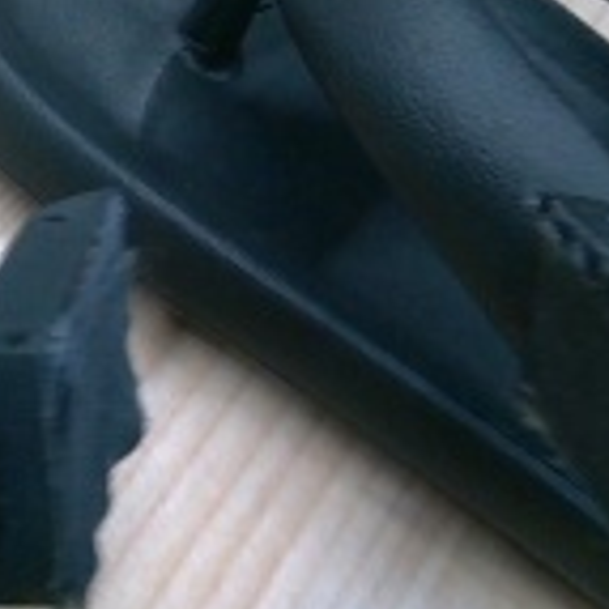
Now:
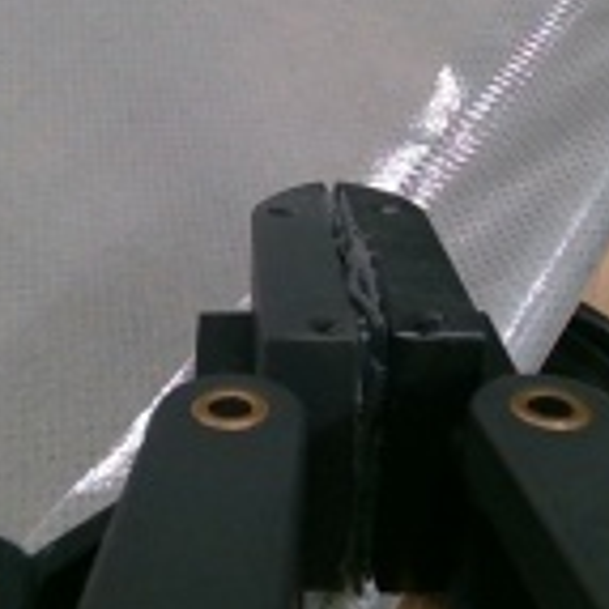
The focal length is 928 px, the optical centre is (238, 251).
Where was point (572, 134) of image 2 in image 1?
out of view
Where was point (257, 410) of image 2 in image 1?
on the gripper
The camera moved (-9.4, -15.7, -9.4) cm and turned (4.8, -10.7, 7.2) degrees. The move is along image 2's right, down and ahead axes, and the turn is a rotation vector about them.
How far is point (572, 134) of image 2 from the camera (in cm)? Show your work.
Match in image 1: out of view, so can't triangulate
Depth by eye ≈ 13.3 cm
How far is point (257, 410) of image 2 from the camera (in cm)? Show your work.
Match in image 1: it moves with the camera, so can't triangulate
Depth by eye ≈ 7.4 cm
